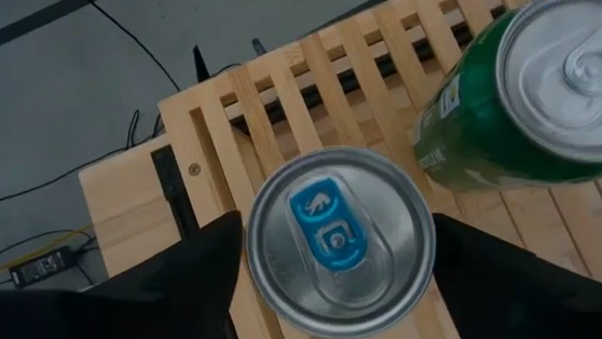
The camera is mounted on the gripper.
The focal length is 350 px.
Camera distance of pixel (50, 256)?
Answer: 1.276 m.
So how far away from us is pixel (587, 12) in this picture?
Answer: 0.099 m.
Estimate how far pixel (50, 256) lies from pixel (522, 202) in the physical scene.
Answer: 1.522 m.
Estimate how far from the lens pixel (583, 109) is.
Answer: 0.098 m.
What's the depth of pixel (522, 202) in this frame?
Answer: 0.210 m.
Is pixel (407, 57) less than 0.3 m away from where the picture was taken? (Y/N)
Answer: Y.
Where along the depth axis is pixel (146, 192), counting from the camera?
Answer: 0.422 m.
